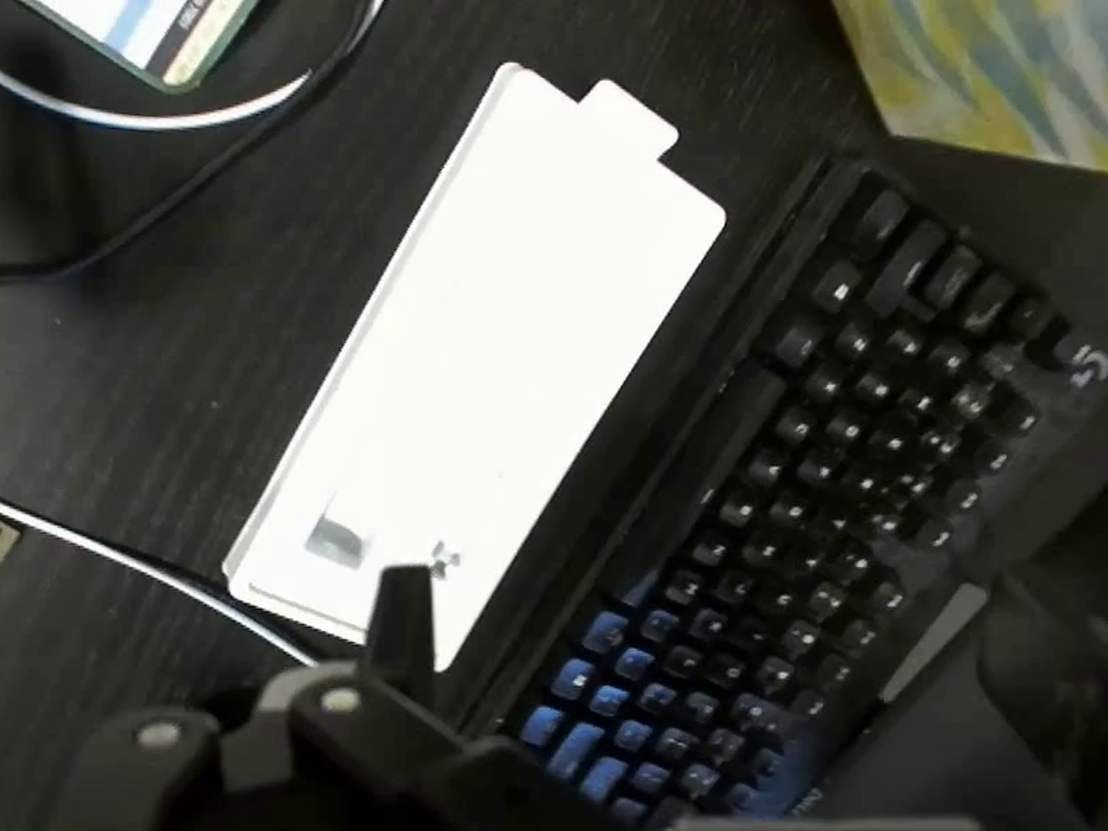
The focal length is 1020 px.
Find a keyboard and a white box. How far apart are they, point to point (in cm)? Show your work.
Keyboard: pixel (811, 460), depth ≈ 39.4 cm
White box: pixel (483, 346), depth ≈ 37.1 cm
Difference across the image ≈ 13.2 cm
Depth difference = 39.4 − 37.1 = 2.3 cm
Total distance = √(difference across the image² + depth difference²) = √(13.2² + 2.3²) = 13.4 cm
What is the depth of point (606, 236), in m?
0.367
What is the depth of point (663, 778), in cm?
44.3
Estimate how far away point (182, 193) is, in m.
0.322
